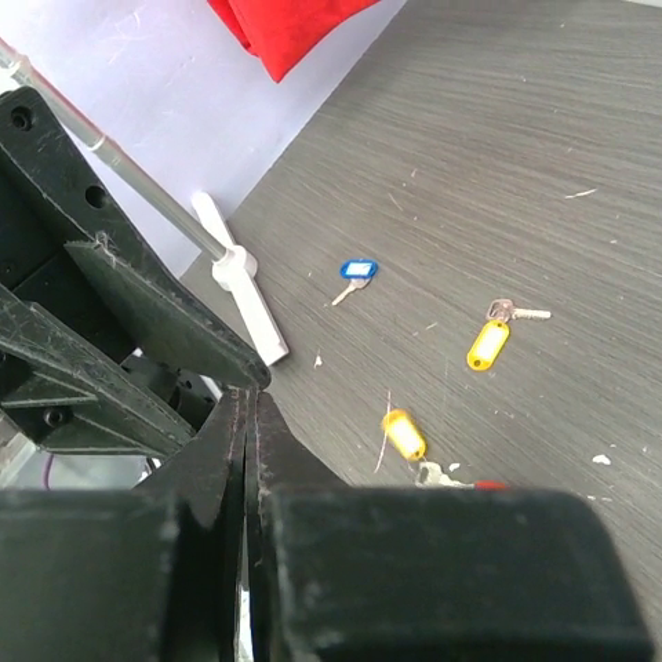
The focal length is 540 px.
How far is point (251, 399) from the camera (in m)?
0.134
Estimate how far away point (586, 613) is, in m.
0.030
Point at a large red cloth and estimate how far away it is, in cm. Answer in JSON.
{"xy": [279, 31], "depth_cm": 59.1}
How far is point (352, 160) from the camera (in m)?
0.699
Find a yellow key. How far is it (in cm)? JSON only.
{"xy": [493, 337], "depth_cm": 47.0}
